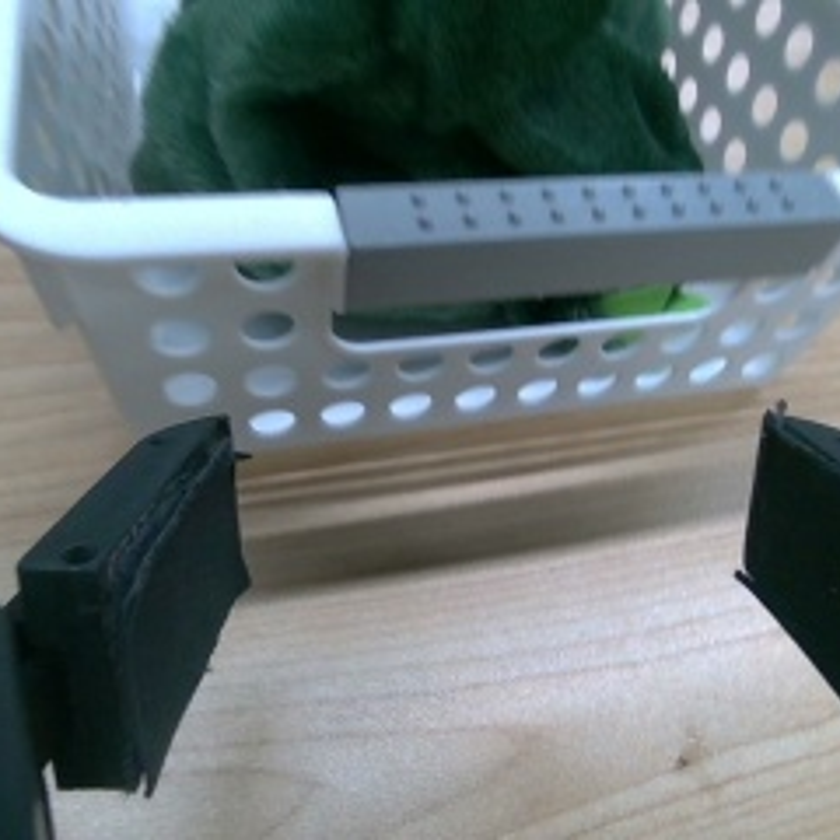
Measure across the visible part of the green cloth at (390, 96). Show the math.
Real size: about 11.1 cm
Opposite edges: (145, 96), (677, 96)
Size in pixels = 677 - 145 = 532 px
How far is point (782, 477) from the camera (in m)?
0.093
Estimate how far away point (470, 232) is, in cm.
10.3
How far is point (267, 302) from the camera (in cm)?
11.6
